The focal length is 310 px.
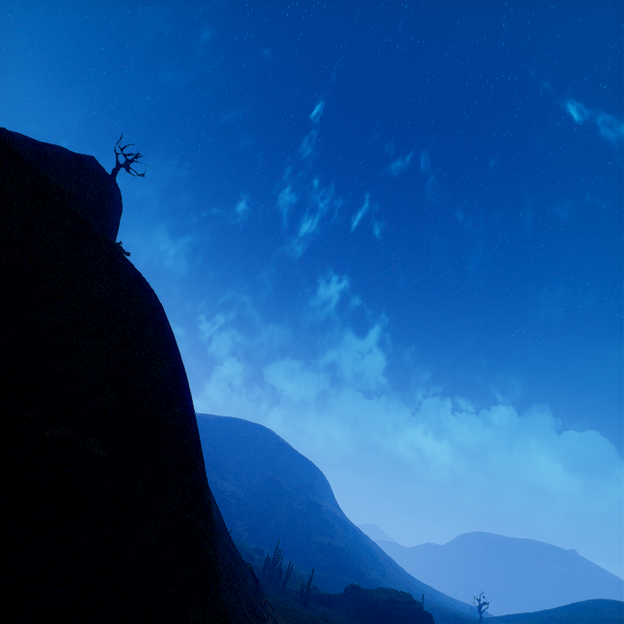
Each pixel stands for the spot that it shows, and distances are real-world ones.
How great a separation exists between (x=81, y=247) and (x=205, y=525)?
10765 mm

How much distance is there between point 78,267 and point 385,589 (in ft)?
212

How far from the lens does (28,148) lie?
16125mm

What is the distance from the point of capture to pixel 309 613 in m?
36.0

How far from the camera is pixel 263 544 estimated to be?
254ft

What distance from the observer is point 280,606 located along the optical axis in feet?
108

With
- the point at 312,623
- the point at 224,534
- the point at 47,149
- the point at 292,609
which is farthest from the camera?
the point at 292,609

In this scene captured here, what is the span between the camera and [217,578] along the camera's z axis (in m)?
9.23

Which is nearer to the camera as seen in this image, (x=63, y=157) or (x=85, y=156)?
(x=63, y=157)

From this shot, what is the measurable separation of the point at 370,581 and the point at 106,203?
9984 cm

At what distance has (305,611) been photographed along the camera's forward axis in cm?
3628

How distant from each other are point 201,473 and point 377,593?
56.5 meters

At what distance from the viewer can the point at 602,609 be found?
75.1m

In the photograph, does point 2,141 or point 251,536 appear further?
point 251,536

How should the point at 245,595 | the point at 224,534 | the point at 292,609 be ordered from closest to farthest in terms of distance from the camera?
1. the point at 245,595
2. the point at 224,534
3. the point at 292,609

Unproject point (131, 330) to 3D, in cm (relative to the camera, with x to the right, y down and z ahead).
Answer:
(-663, 66, 1144)

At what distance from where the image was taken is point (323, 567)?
75500mm

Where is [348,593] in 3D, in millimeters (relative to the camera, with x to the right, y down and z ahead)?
(5925, 45585, 50562)

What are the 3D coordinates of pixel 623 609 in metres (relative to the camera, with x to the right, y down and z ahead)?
(74.57, 71.30, 74.69)

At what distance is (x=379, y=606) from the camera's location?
45375 millimetres

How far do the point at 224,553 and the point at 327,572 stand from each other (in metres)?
73.6

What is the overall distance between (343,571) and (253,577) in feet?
210

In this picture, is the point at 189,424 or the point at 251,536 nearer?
the point at 189,424
